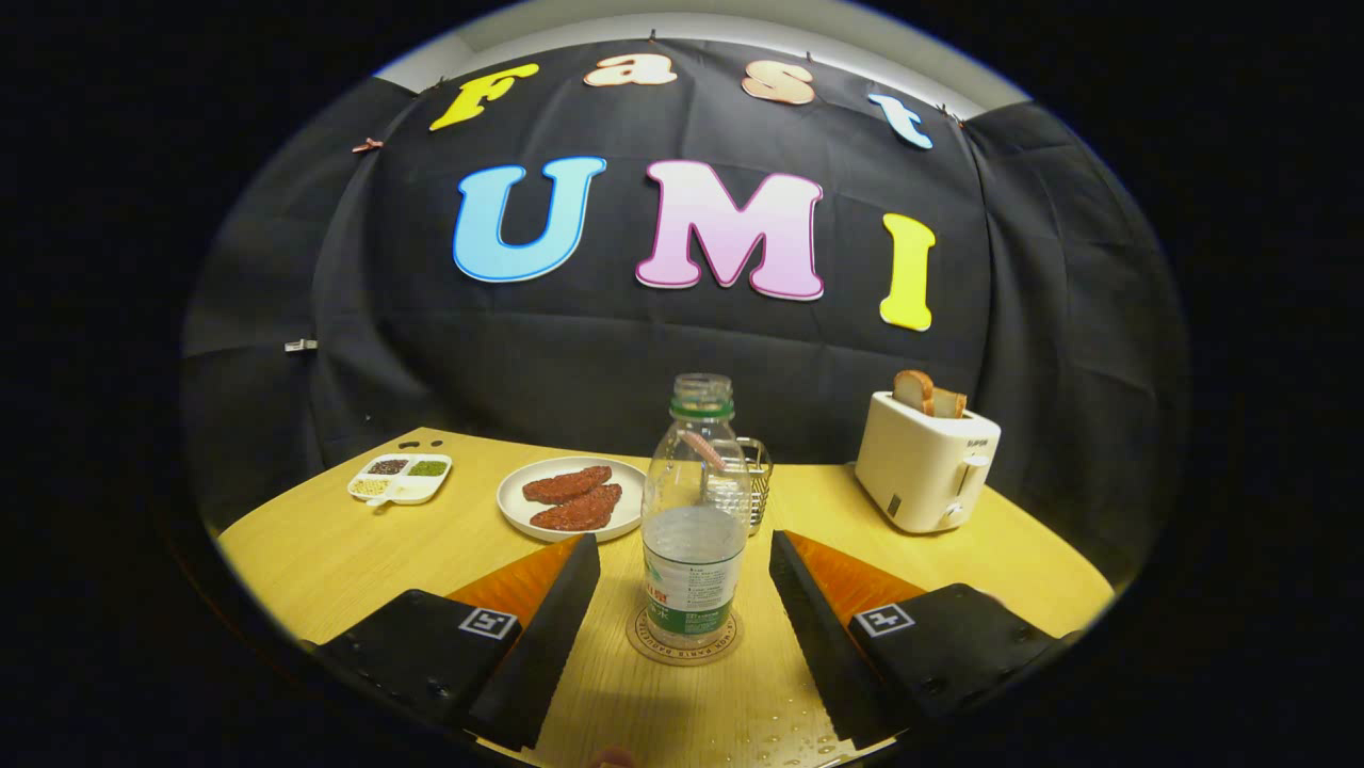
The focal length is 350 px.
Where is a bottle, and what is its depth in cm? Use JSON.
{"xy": [694, 513], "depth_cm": 15.4}
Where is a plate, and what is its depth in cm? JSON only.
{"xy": [518, 510], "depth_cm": 37.5}
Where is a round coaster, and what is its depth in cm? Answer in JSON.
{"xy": [655, 652], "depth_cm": 18.3}
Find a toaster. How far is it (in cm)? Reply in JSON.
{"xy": [925, 454], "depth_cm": 32.7}
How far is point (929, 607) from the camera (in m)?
0.062
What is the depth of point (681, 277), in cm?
58.1
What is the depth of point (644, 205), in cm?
54.6
